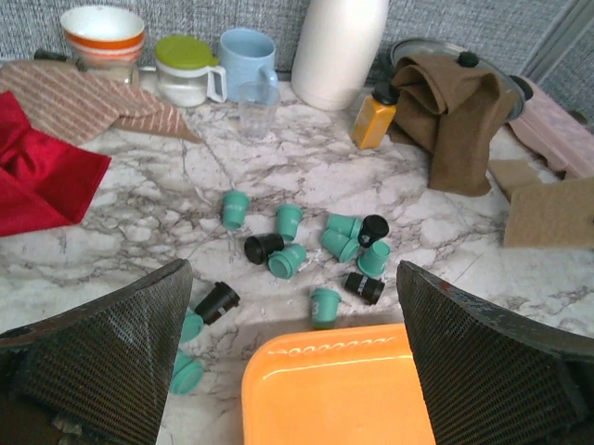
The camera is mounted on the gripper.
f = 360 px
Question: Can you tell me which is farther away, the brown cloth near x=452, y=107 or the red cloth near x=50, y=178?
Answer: The brown cloth

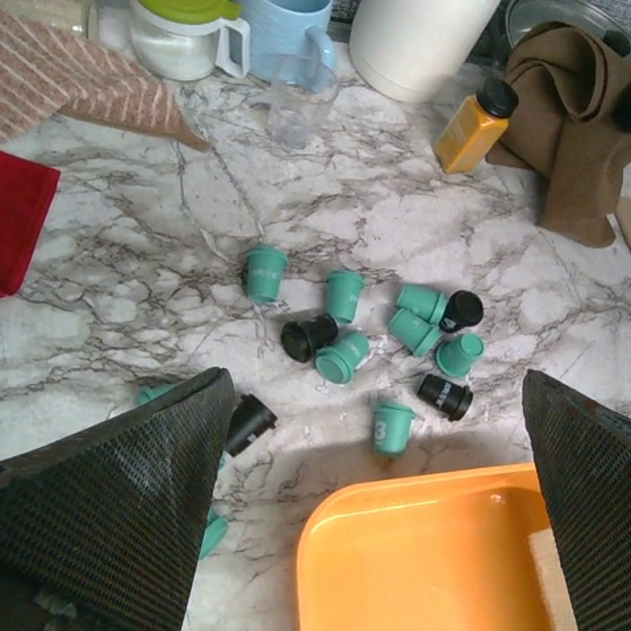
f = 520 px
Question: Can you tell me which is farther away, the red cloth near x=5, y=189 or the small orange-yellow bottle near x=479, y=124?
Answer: The small orange-yellow bottle

